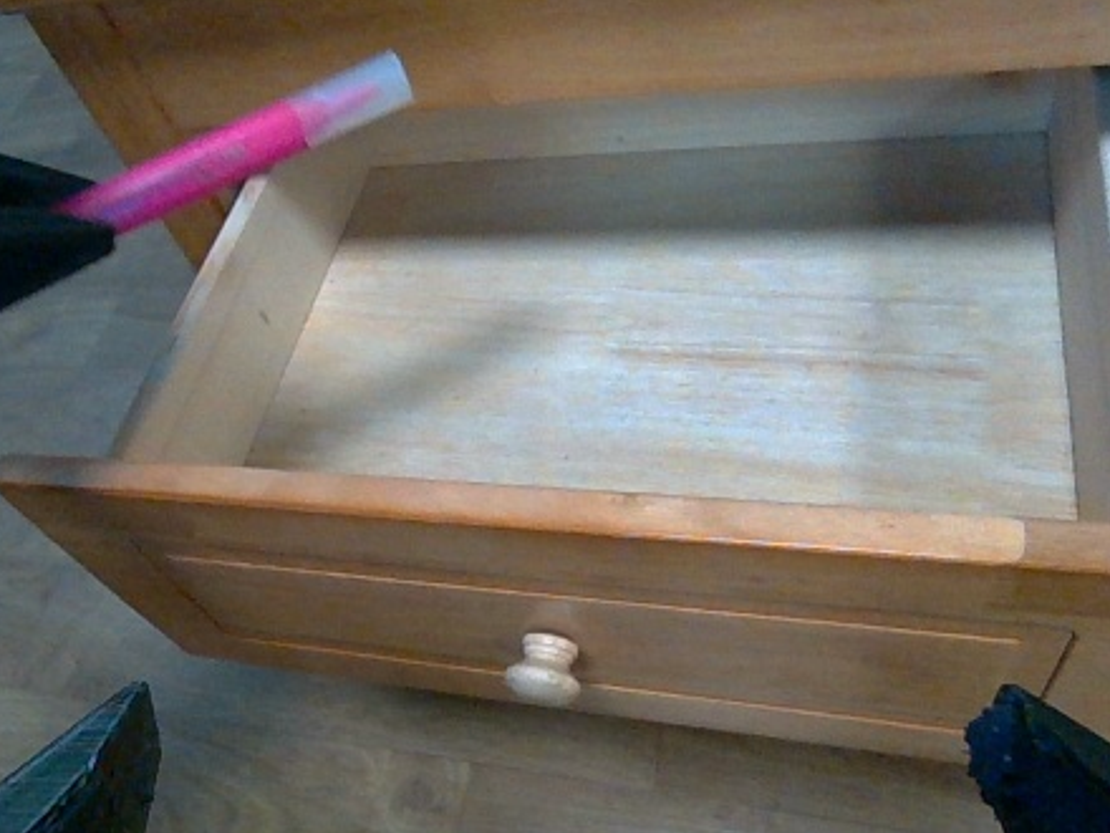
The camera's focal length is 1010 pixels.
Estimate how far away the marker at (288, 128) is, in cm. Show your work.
Physical size ≈ 10.6 cm
Opposite edges: (84, 221), (408, 74)
Size in pixels = √((408 − 84)² + (221 − 74)²) = 356 px
Distance = focal length × physical size ÷ size in pixels = 1010 × 10.6 ÷ 356 = 30.1 cm
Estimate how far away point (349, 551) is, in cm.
31.1
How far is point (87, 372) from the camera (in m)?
1.002
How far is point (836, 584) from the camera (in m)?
0.255
